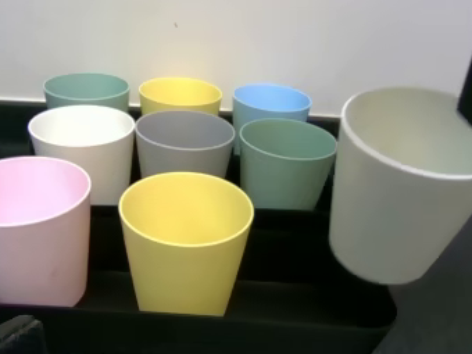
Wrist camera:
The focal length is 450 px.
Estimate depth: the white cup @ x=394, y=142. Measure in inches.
9.3 in.

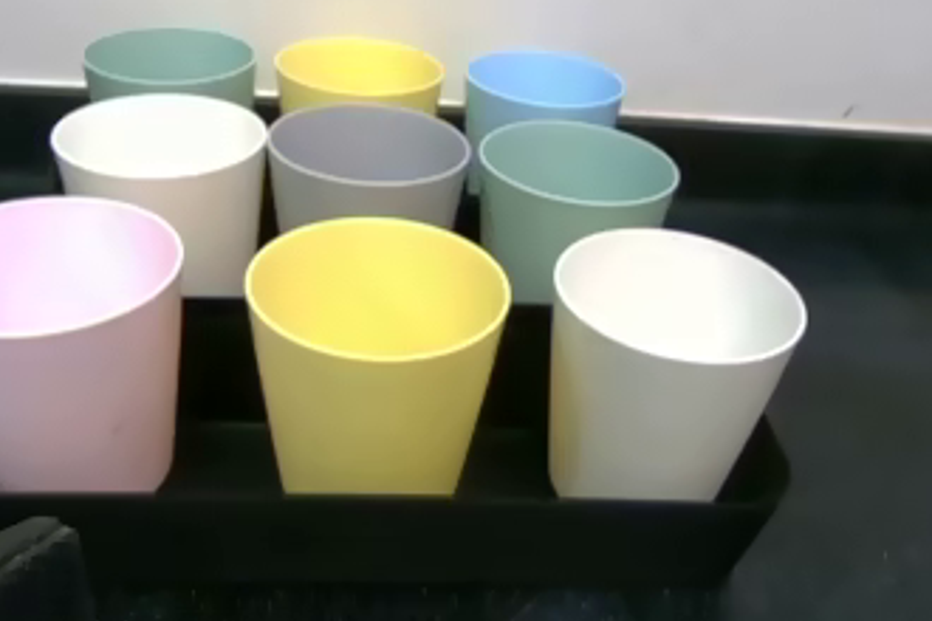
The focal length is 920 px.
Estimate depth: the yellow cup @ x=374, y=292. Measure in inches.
12.4 in.

